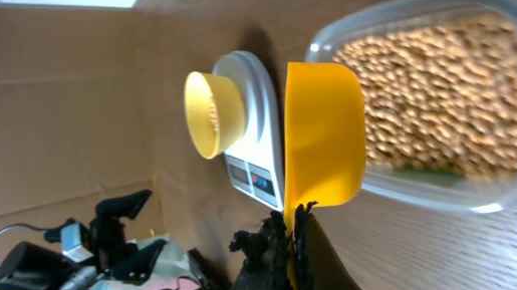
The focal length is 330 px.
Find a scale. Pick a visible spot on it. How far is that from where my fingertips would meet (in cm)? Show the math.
Where the fingertips would meet: pixel (280, 246), depth ≈ 9.5 cm
Scale: pixel (254, 155), depth ≈ 46.2 cm
Forward = object depth - fingertip depth = 46.2 - 9.5 = 36.7 cm
Right of the fingertips ≈ -3.7 cm
Down from the fingertips ≈ 0.5 cm
Total distance = sqrt(forward^2 + right^2 + down^2) = sqrt(36.7^2 + (-3.7)^2 + 0.5^2) = 36.9 cm
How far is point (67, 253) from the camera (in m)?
0.437
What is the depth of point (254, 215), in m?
0.546
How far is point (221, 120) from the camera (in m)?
0.400
